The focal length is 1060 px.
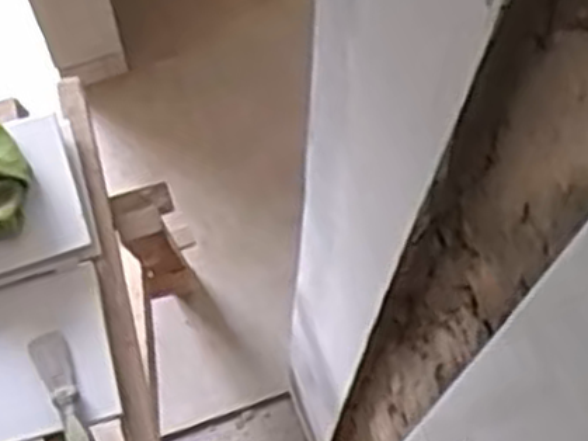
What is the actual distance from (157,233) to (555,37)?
983 mm

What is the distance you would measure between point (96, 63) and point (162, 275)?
1.904 ft

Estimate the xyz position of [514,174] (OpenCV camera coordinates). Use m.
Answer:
(0.123, -0.026, 0.593)

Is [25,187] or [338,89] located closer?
[338,89]

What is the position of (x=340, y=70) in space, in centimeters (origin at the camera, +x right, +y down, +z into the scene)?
(3.5, -11.4, 80.0)

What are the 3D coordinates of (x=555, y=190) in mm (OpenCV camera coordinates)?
(132, -16, 539)

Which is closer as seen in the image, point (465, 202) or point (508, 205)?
point (508, 205)

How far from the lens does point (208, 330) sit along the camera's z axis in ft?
6.929

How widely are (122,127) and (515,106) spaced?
5.833 feet

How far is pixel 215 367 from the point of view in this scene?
2100mm

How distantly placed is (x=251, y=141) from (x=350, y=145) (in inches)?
58.61

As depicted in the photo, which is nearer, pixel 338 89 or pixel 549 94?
pixel 549 94

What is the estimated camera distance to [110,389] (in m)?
1.285

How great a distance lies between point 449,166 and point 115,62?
1.709m

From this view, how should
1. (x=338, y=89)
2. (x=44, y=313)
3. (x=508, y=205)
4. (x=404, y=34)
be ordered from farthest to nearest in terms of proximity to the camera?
(x=44, y=313) → (x=338, y=89) → (x=404, y=34) → (x=508, y=205)

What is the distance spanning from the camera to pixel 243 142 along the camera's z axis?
2.347 m

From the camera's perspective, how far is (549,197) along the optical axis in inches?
21.67

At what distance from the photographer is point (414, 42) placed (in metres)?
0.695

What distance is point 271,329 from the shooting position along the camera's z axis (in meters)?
2.314

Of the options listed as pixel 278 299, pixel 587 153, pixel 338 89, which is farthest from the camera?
pixel 278 299

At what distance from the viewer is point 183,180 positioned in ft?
7.477

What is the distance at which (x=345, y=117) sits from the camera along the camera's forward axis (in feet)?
2.731

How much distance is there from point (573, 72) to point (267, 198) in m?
1.842
